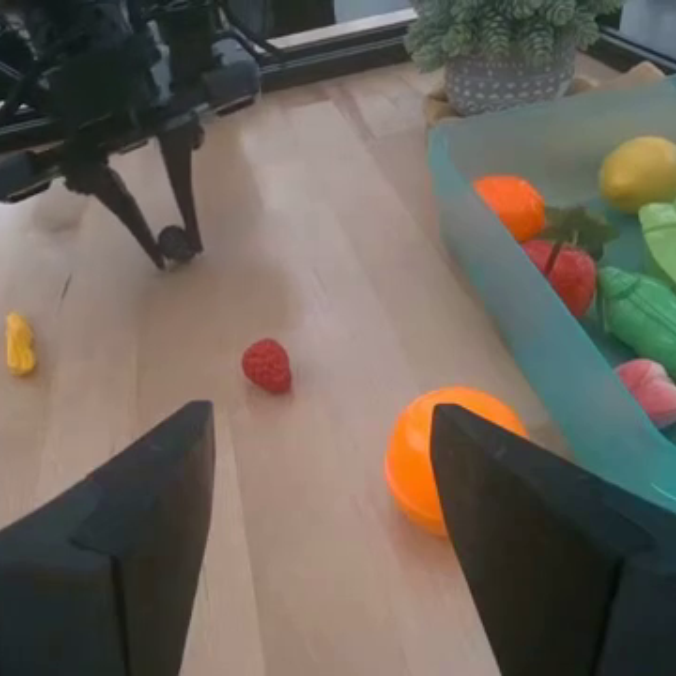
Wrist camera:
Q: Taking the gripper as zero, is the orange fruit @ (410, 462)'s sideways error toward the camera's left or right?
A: Right
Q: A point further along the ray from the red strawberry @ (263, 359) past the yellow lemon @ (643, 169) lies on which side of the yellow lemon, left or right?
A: Right
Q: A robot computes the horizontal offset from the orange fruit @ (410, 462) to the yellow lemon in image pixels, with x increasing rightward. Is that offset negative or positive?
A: Positive
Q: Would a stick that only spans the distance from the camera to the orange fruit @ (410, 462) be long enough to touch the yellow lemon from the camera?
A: No
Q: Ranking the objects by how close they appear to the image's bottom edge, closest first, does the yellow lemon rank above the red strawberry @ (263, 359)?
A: No
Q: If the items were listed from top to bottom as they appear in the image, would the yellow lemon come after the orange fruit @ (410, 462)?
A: No
